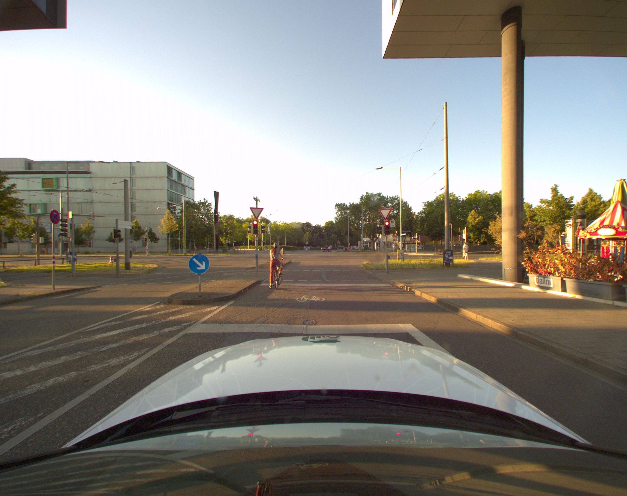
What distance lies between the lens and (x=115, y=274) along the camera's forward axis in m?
15.4

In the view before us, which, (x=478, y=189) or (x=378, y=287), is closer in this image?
(x=378, y=287)

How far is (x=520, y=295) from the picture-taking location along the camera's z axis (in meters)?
6.76

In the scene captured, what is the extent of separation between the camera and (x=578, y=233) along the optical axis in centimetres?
780

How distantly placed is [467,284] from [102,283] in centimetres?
1690

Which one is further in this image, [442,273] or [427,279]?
[442,273]

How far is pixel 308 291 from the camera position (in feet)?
27.7

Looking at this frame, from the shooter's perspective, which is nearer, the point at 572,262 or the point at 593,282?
the point at 593,282

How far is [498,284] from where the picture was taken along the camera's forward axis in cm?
870

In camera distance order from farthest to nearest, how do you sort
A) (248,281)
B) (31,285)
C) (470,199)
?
(470,199), (31,285), (248,281)

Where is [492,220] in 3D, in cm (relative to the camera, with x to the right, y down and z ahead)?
(754, -110, 1010)

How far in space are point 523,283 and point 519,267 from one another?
1.18 m

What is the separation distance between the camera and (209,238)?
261 ft

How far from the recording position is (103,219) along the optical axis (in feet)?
225

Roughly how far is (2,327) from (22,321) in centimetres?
60

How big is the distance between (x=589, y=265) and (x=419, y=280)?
16.4 feet

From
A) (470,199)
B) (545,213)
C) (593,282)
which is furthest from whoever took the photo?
(470,199)

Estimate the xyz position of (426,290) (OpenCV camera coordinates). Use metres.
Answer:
(3.62, 1.45, 7.83)

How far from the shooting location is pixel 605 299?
5.67m

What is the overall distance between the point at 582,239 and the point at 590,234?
524mm

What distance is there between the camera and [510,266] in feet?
30.5

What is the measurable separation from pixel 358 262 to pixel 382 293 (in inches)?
592

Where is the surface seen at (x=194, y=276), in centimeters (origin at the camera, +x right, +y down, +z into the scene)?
(-707, 170, 1340)
